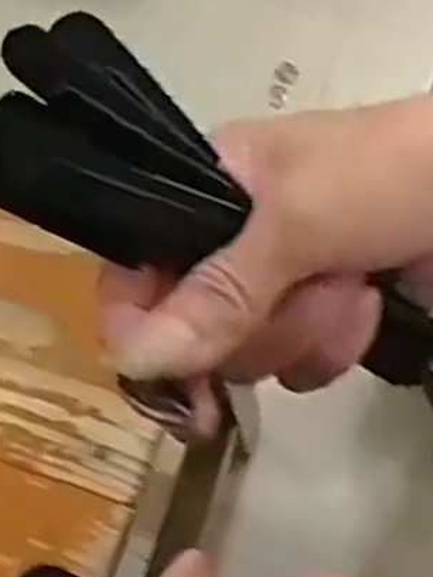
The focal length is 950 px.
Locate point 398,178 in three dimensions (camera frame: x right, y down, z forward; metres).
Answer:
(0.045, -0.027, 0.232)

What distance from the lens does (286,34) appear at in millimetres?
1021

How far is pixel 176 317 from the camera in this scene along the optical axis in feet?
0.788

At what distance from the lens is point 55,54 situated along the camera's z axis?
0.232 metres

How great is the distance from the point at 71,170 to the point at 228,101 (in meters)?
0.871

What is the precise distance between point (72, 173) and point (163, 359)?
0.054 metres

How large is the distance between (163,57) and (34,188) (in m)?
0.863

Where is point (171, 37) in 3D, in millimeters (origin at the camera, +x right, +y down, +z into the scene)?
(-52, -287, 1061)

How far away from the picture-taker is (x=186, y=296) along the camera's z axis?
0.242 m

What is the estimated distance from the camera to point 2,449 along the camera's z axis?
0.377 metres

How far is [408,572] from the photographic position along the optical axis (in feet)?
2.377

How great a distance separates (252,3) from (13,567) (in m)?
0.776

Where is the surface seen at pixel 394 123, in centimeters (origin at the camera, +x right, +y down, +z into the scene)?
(4.7, -4.3, 24.4)

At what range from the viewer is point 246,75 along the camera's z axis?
1070 mm

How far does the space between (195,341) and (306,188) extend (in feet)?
0.153

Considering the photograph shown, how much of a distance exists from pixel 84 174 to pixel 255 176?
0.046 metres

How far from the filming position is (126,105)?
240mm

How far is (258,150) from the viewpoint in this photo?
0.258 metres
